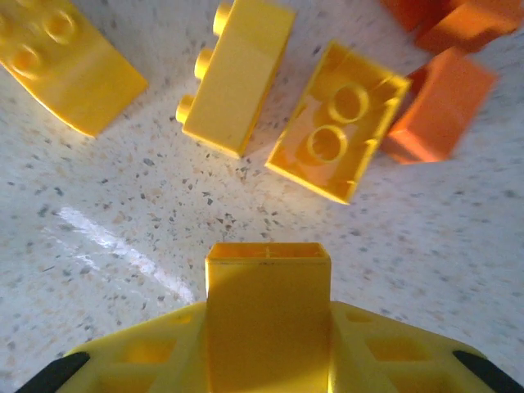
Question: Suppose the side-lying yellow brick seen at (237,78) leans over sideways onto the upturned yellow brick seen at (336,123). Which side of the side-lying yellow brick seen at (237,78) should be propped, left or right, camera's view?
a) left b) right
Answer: b) right

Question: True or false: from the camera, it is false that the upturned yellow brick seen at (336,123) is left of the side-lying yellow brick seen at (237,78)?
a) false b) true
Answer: b) true

